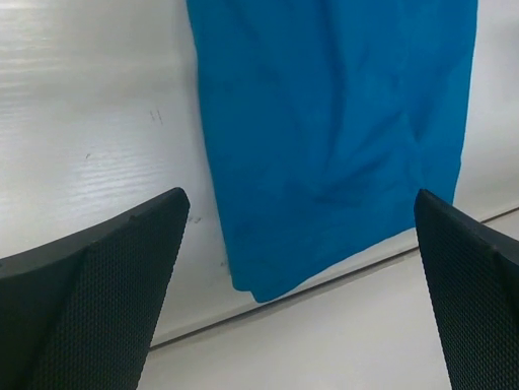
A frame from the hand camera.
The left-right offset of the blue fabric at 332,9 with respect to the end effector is 16 mm right.
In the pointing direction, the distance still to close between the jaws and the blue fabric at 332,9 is 123 mm.
